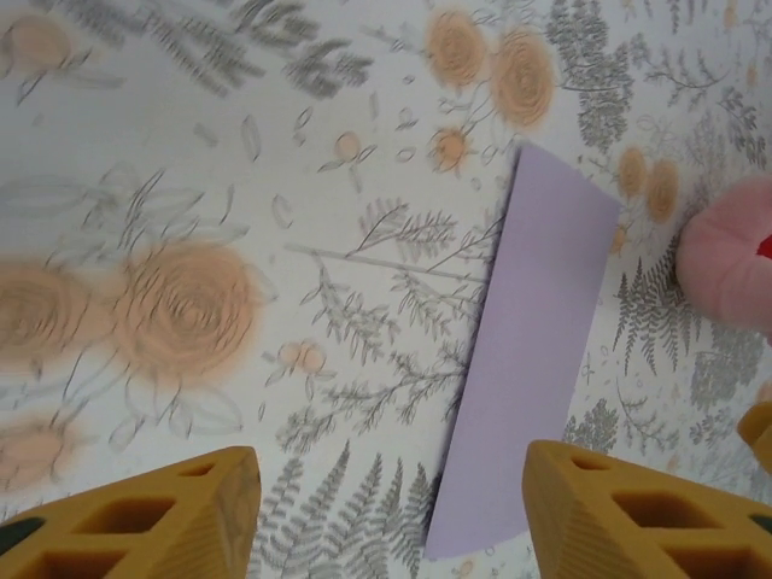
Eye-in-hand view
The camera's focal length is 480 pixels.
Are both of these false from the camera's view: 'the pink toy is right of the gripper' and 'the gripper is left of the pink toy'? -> no
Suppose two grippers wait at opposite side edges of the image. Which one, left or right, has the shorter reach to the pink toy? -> right
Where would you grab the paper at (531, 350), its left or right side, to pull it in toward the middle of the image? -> left
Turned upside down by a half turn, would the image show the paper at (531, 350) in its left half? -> yes
